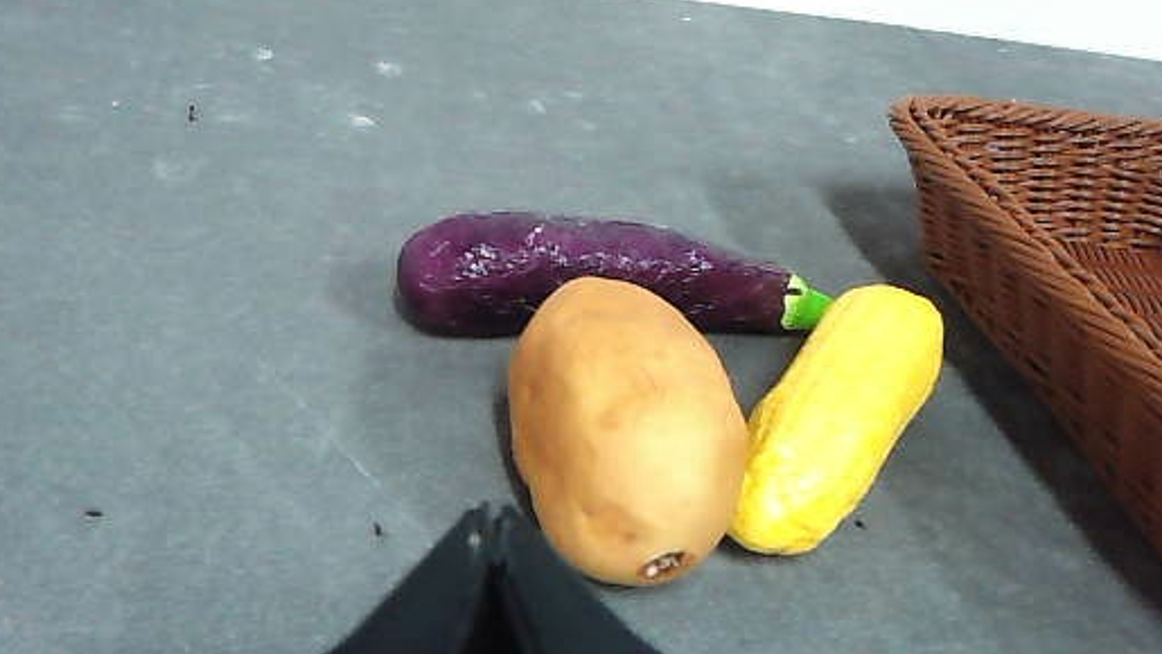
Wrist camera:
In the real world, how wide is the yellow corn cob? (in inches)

1.4

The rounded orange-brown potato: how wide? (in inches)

2.4

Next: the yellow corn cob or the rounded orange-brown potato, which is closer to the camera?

rounded orange-brown potato

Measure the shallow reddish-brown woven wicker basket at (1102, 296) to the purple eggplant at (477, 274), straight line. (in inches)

7.7

